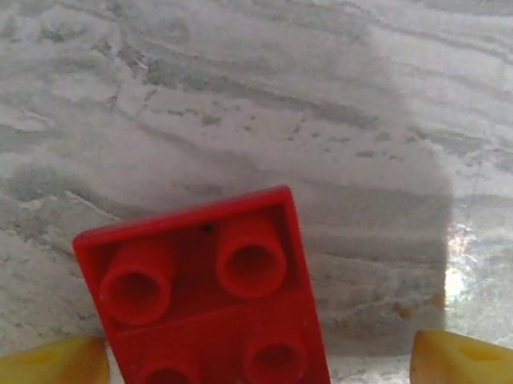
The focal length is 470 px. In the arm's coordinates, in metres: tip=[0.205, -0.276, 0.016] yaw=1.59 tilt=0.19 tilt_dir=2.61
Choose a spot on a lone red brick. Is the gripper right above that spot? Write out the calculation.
Lone red brick: pixel (214, 336)
Where the gripper would land: (256, 359)
Error right in the picture ≈ -0.008 m
Error up in the picture ≈ 0.014 m
Picture right, in the arm's axes = (cos(yaw), sin(yaw)) = (cos(1.59), sin(1.59)) = (-0.019, 1.000)
Picture up, in the arm's axes = (-sin(yaw), cos(yaw)) = (-1.000, -0.019)
Move = error right · picture right + error up · picture up = -0.008 · (-0.019, 1.000) + 0.014 · (-1.000, -0.019) = (-0.014, -0.008) m
Goal = tip + move = (0.205, -0.276) + (-0.014, -0.008) = (0.191, -0.284) m
Distance to move = √((-0.014)² + (-0.008)²) = 0.016 m
Lined up (within 0.02 m)? 0.016 < 0.02, so yes
